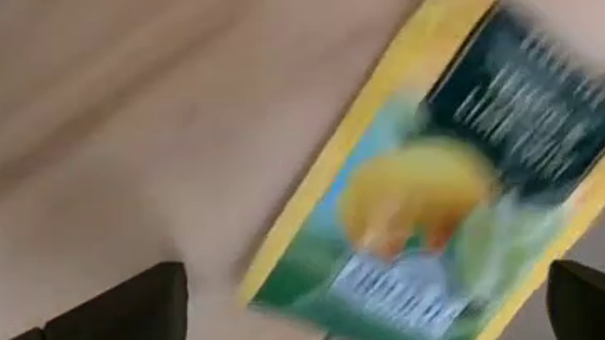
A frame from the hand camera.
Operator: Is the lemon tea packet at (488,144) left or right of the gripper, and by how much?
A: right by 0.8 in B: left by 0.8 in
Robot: A: right by 0.8 in
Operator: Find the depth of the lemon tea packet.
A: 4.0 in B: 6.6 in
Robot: A: 4.0 in
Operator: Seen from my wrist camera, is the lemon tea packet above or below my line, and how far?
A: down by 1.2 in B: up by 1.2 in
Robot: B: up by 1.2 in
